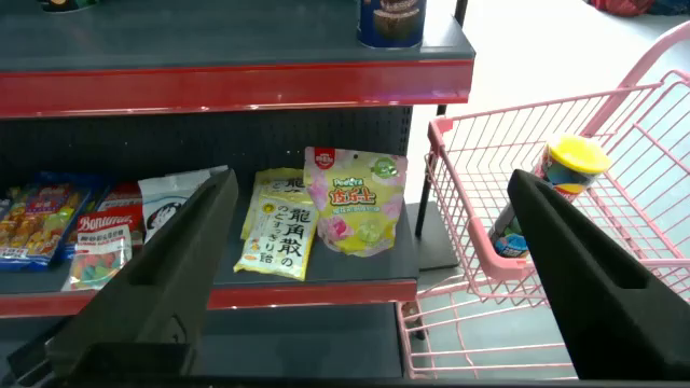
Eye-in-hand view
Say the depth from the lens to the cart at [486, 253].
416 millimeters
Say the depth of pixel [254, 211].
715 millimeters
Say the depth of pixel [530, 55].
2438 millimeters
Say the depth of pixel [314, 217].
706 millimeters
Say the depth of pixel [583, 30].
2637 millimeters
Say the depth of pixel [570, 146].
411 millimeters
